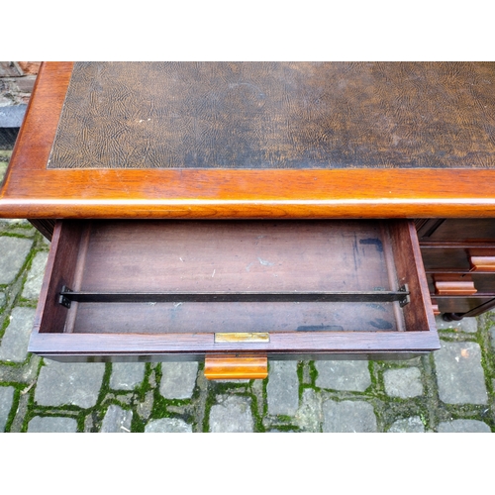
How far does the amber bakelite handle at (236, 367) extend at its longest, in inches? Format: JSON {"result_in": 3.3}
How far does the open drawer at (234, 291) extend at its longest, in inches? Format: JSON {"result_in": 22.5}
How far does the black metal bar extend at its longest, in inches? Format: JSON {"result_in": 19.7}
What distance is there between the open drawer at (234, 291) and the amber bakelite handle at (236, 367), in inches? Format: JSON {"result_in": 4.4}
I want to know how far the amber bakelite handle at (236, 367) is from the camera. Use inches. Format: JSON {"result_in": 33.7}
